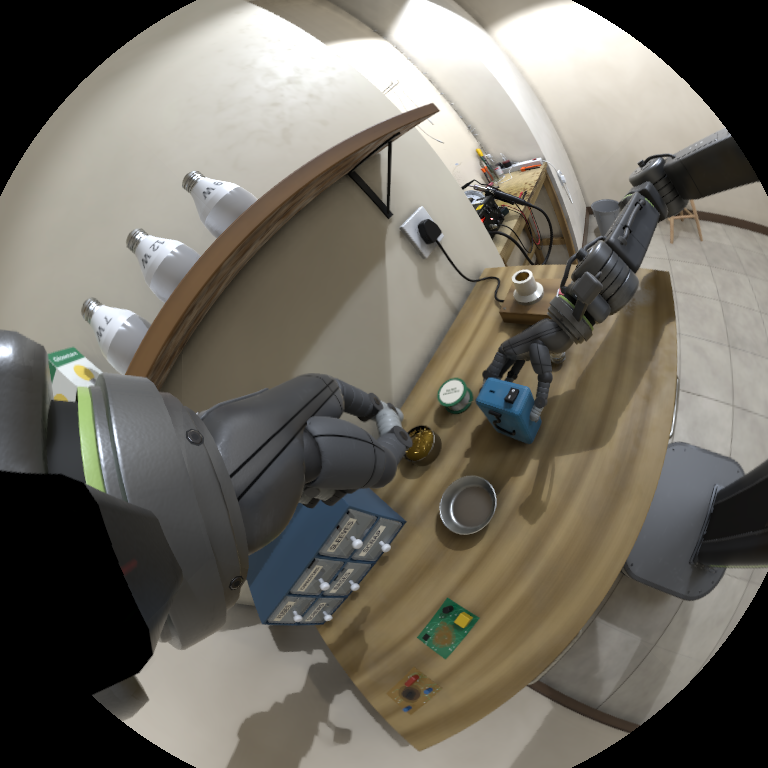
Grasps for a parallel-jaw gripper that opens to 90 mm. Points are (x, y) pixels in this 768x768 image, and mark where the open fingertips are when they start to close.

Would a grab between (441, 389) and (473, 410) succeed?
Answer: Yes

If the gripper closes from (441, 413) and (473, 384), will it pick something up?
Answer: Yes

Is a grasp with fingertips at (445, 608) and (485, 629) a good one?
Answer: No

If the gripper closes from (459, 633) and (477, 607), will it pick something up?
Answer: Yes

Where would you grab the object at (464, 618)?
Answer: [[455, 637], [475, 600]]

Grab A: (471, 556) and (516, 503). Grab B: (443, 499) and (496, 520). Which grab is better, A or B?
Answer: B

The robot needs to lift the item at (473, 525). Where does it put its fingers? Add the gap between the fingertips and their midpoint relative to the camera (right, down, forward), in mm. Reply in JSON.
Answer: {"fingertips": [[453, 534], [500, 487]], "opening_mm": 90, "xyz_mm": [125, 171, 299]}

